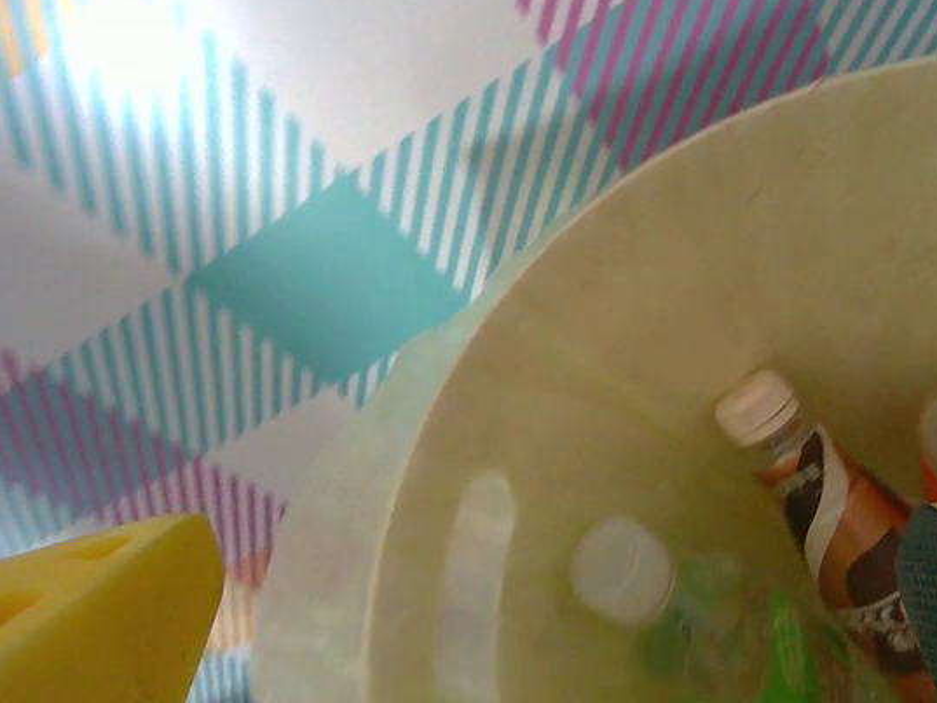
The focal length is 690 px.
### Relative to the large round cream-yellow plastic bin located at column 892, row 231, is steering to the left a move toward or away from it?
Away from.

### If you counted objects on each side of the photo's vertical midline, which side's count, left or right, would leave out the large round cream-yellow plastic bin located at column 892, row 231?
Left.

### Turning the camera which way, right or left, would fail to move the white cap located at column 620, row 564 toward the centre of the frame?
Left.

